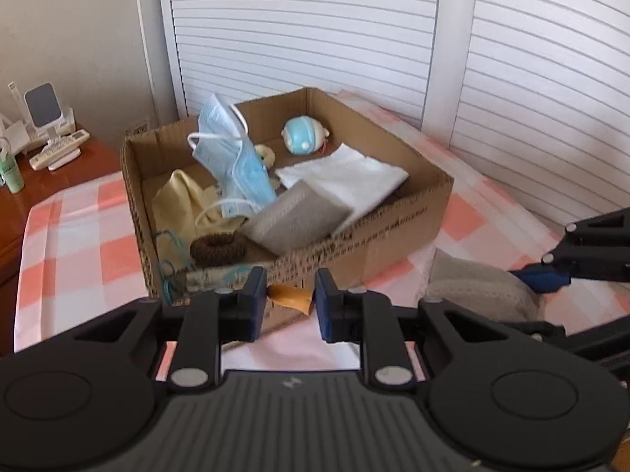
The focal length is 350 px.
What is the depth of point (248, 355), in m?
0.243
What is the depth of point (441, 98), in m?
0.457
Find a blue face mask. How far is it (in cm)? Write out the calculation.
Location: (224, 148)
Edges: (205, 104), (251, 215)
Span in pixels = √((251 - 205)² + (215 - 104)²) = 120 px
Actual span ≈ 11.6 cm
Depth = focal length · actual span / span in pixels = 350 · 11.6 / 120 = 33.8 cm
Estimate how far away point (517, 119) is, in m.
0.394
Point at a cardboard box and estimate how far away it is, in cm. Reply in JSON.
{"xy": [407, 221], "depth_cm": 26.4}
